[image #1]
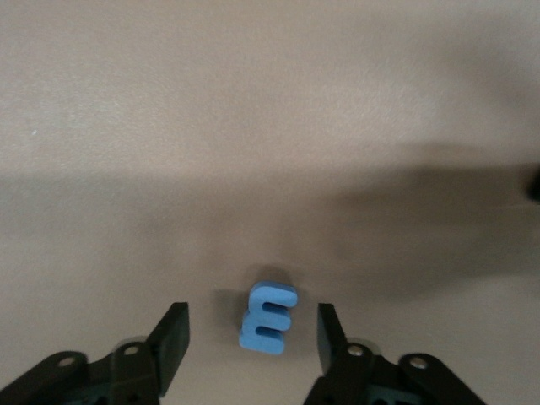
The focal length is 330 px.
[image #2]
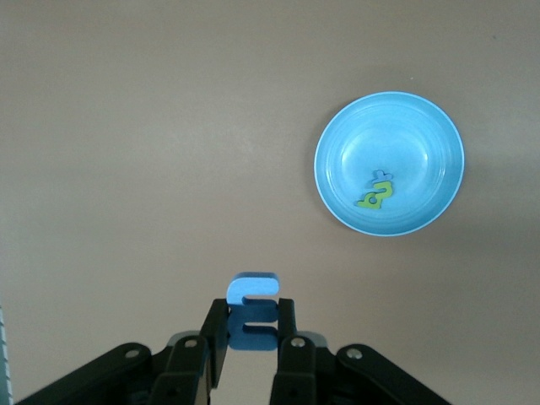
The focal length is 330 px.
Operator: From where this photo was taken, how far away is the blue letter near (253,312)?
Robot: 14.5 cm
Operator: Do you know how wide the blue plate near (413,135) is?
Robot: 20.1 cm
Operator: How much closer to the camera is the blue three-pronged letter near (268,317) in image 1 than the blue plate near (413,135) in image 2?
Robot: 29.5 cm
